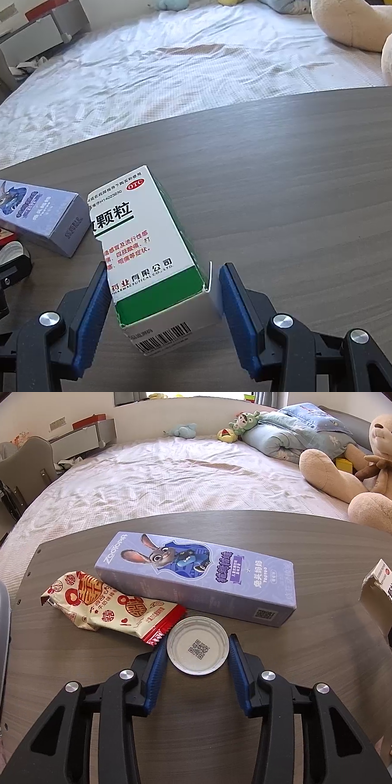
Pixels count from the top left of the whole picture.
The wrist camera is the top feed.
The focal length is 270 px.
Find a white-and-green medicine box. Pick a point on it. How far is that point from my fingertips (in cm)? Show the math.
Where the fingertips would meet: pixel (168, 274), depth ≈ 12.9 cm
White-and-green medicine box: pixel (149, 254), depth ≈ 10.7 cm
Ahead = object depth − fingertip depth = 10.7 − 12.9 = -2.2 cm
Right of the fingertips ≈ -0.8 cm
Down from the fingertips ≈ -1.5 cm
Total distance = √(ahead² + right² + down²) = √((-2.2)² + (-0.8)² + (-1.5)²) = 2.8 cm
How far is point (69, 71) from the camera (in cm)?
92.4
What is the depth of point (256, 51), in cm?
58.3
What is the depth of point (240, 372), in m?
0.118
